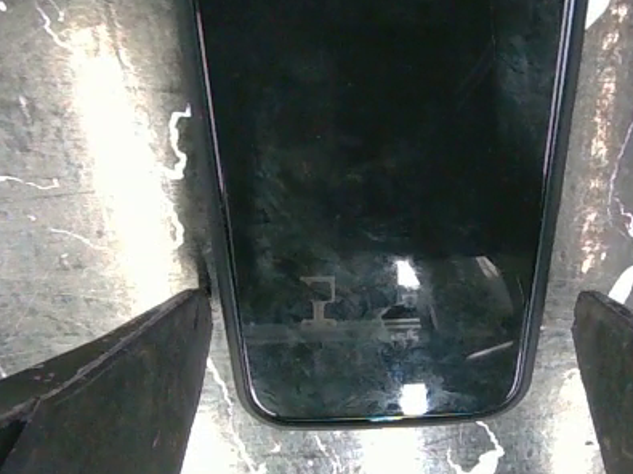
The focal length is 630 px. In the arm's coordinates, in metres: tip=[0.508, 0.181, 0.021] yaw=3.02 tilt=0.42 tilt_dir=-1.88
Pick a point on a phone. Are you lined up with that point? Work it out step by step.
Phone: pixel (388, 47)
Spot straight below the gripper: (389, 303)
Offset right in the picture ≈ 0.001 m
Offset up in the picture ≈ 0.061 m
Picture right, in the arm's axes = (cos(yaw), sin(yaw)) = (cos(3.02), sin(3.02)) = (-0.993, 0.121)
Picture up, in the arm's axes = (-sin(yaw), cos(yaw)) = (-0.121, -0.993)
Move = offset right × picture right + offset up × picture up = 0.001 × (-0.993, 0.121) + 0.061 × (-0.121, -0.993) = (-0.008, -0.060) m
New position = tip + move = (0.508, 0.181) + (-0.008, -0.060) = (0.500, 0.121) m
Length of the move = √((-0.008)² + (-0.060)²) = 0.061 m
Lined up (within 0.02 m)? 0.061 ≥ 0.02, so no
